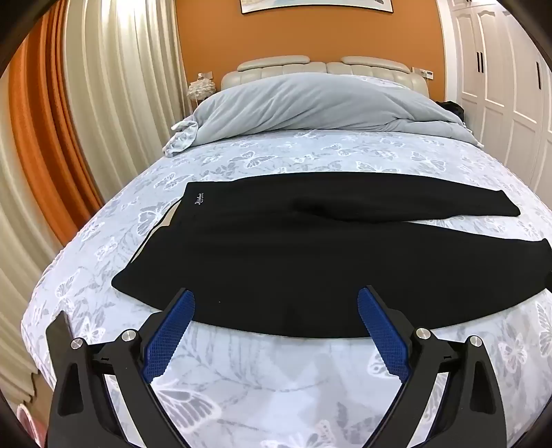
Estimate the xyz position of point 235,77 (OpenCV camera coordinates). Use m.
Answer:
(-0.364, -1.362, 1.499)

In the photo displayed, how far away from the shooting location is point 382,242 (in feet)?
0.961

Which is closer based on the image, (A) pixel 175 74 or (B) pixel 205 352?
(B) pixel 205 352

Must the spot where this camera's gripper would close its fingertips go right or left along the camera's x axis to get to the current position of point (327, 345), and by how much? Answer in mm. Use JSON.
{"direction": "right", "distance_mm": 54}

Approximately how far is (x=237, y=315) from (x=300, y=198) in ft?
0.687

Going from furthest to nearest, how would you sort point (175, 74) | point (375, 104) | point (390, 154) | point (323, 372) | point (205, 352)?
point (175, 74) > point (375, 104) > point (390, 154) > point (205, 352) > point (323, 372)

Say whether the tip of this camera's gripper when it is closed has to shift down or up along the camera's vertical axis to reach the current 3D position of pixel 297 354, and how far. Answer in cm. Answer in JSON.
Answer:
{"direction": "down", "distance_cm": 9.4}

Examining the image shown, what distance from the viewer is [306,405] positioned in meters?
0.152

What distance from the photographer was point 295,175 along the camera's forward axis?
465mm

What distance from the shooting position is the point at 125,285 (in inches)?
10.58

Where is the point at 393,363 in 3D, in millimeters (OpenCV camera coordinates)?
(47, 53, 65)

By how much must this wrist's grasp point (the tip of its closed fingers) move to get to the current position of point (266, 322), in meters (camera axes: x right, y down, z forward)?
(-0.012, 0.067, 0.094)

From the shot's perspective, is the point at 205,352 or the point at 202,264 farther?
the point at 202,264

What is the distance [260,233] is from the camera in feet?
1.073

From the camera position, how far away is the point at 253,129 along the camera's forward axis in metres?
0.862

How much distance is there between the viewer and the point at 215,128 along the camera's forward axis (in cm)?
84.0

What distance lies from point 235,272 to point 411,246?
10.26 inches

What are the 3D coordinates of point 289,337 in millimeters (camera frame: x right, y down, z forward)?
(14, 116, 213)

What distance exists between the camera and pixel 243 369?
187 millimetres

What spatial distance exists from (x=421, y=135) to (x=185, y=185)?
42.69 inches

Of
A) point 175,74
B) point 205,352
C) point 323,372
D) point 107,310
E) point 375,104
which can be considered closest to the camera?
point 323,372

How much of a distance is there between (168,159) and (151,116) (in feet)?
3.459

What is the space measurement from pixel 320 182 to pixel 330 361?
1.121 feet

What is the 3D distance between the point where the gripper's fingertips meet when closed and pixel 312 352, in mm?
119

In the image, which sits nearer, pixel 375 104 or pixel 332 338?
pixel 332 338

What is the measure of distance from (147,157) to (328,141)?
1.494 metres

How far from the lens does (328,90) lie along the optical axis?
74.2cm
